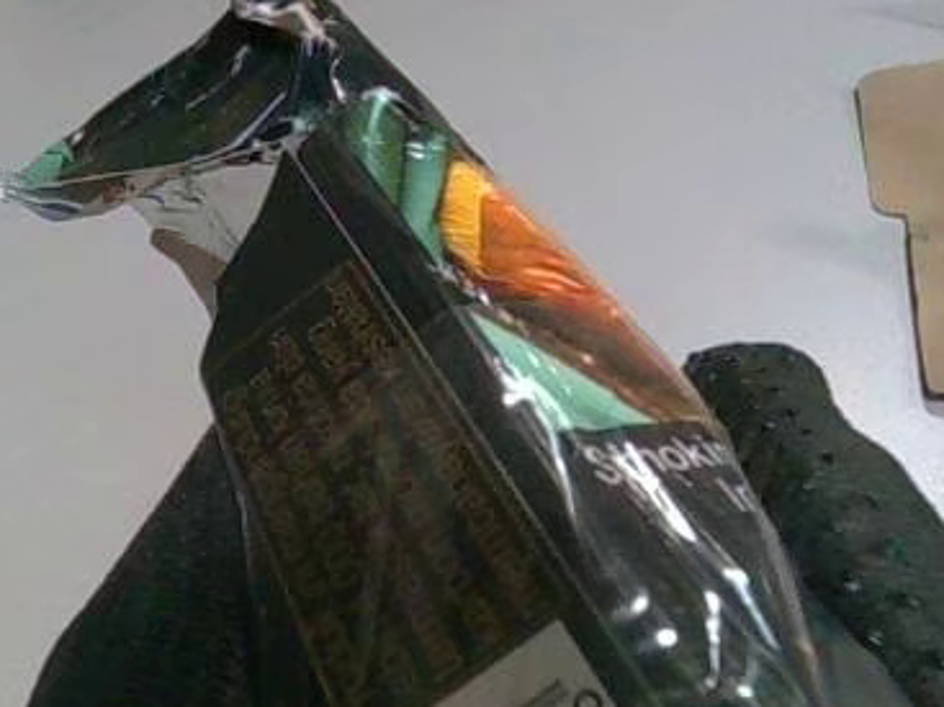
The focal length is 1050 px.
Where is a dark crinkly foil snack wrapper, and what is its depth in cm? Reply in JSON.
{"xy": [562, 687], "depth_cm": 5.6}
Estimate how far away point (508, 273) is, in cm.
6.3
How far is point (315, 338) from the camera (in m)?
0.07
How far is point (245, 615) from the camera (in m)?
0.07
